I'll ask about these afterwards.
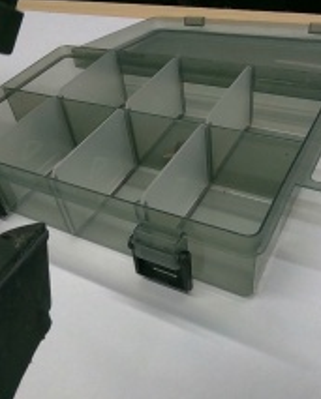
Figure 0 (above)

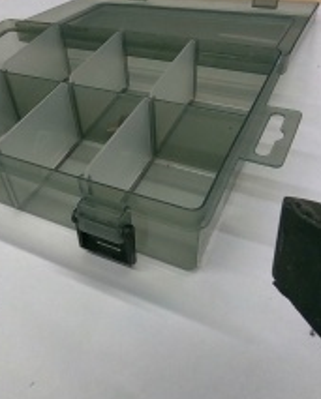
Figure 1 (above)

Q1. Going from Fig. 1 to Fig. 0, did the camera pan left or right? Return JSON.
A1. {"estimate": "left"}

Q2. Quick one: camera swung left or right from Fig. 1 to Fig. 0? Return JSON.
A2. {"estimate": "left"}

